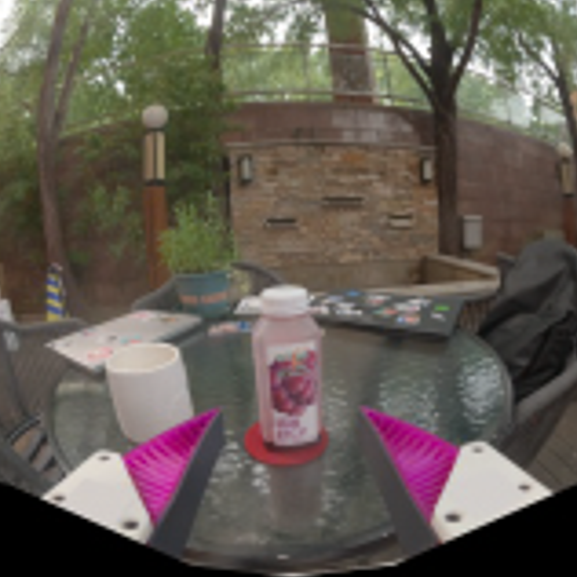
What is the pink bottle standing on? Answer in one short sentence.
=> The pink bottle is standing on a red round coaster.
In the actual world, the tan stone wall at x=341, y=191 is how far from point x=41, y=195 in m? Number only.
=> 3.27
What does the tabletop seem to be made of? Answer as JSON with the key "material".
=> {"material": "glass"}
What is the depth value of point x=487, y=246 in m? Number only.
=> 3.66
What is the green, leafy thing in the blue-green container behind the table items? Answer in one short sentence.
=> It is a potted plant.
Estimate the camera's range to the tan stone wall at x=341, y=191. [m] Number only.
=> 3.22
